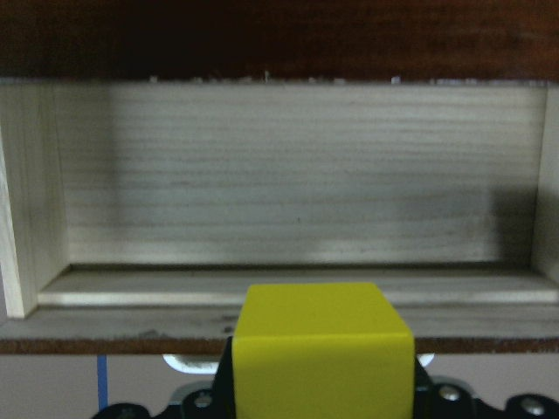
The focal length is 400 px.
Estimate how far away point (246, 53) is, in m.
0.136
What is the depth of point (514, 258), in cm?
25.6
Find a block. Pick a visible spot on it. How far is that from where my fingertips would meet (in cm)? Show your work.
Where the fingertips would meet: at (313, 355), depth ≈ 16.0 cm
Block: at (323, 351), depth ≈ 11.8 cm
Ahead = object depth - fingertip depth = 11.8 - 16.0 = -4.2 cm
Right of the fingertips ≈ 0.0 cm
Down from the fingertips ≈ -1.7 cm
Straight-line distance = √(ahead² + right² + down²) = √((-4.2)² + 0.0² + (-1.7)²) = 4.5 cm
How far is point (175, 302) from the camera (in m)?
0.226
